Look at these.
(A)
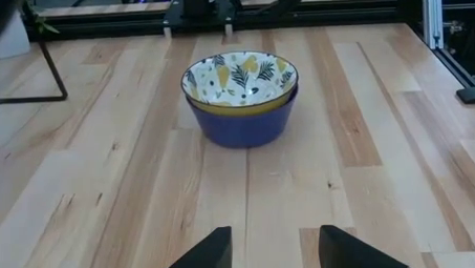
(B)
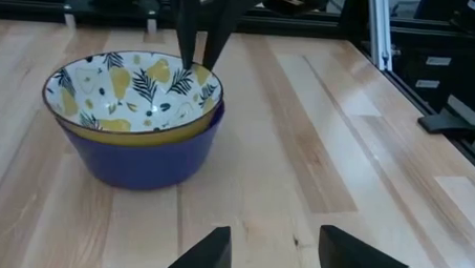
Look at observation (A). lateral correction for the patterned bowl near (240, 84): 0.02 m left.
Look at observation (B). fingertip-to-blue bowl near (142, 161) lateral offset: 0.08 m left.
